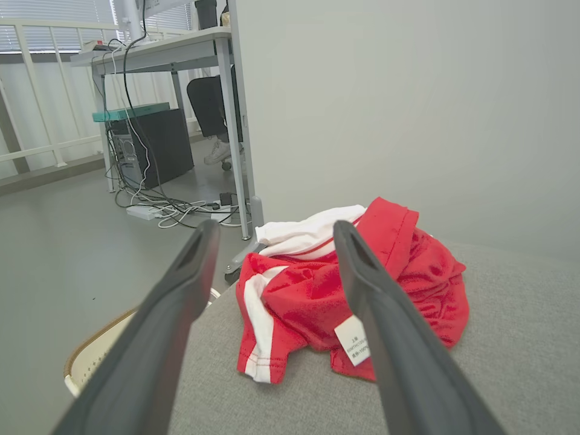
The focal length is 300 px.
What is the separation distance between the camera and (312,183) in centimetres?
86.6

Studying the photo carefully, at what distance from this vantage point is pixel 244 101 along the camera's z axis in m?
0.871

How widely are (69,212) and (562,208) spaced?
6.845ft

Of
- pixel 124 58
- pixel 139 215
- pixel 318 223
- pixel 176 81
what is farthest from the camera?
pixel 176 81

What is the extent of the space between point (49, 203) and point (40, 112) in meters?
0.743

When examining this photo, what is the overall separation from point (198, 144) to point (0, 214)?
4.929ft

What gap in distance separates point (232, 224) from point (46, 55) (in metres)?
1.977

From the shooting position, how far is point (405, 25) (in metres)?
0.598

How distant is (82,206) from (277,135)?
1457mm

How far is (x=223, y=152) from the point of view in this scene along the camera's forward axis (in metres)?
2.045

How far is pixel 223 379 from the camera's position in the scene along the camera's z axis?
0.877 feet

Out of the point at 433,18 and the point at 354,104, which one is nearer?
the point at 433,18

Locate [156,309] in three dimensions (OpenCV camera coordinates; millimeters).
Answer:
(-32, 22, 69)

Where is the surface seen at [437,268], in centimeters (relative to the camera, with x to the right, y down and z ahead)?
(13.7, 4.7, 27.6)

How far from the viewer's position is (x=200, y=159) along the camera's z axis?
2321 millimetres

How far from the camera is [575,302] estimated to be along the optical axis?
304mm

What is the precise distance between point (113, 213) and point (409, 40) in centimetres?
158.6

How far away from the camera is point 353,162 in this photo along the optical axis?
77.6cm

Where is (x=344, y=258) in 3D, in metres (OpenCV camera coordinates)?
(0.017, 0.013, 0.094)

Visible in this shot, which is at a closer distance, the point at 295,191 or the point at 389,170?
the point at 389,170

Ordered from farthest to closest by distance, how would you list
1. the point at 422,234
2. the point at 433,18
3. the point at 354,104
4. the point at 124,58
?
the point at 124,58
the point at 354,104
the point at 433,18
the point at 422,234

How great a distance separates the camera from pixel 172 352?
66 millimetres

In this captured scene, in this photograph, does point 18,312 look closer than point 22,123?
Yes
